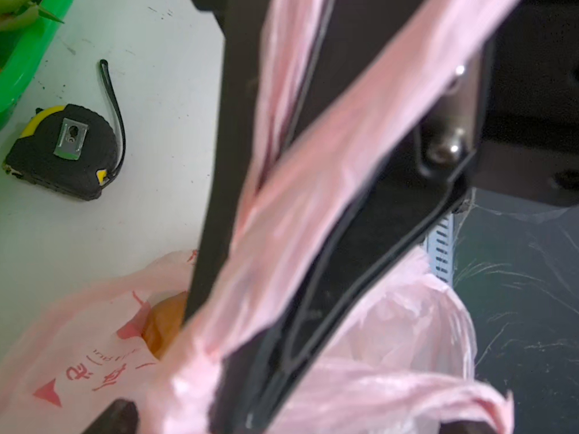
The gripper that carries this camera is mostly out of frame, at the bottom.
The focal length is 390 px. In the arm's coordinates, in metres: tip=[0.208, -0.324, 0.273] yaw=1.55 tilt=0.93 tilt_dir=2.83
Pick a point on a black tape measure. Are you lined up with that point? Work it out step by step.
Black tape measure: pixel (65, 153)
Going straight down, the gripper lands at: (175, 396)
Gap right in the image ≈ -0.109 m
Gap up in the image ≈ 0.169 m
Image right, in the arm's axes = (cos(yaw), sin(yaw)) = (cos(1.55), sin(1.55)) = (0.021, 1.000)
Image up, in the arm's axes = (-sin(yaw), cos(yaw)) = (-1.000, 0.021)
Move = gap right × image right + gap up × image up = -0.109 × (0.021, 1.000) + 0.169 × (-1.000, 0.021) = (-0.171, -0.105) m
Target = tip + move = (0.208, -0.324) + (-0.171, -0.105) = (0.037, -0.429) m
Length of the move = √((-0.171)² + (-0.105)²) = 0.201 m
Lined up (within 0.02 m)? 0.201 ≥ 0.02, so no
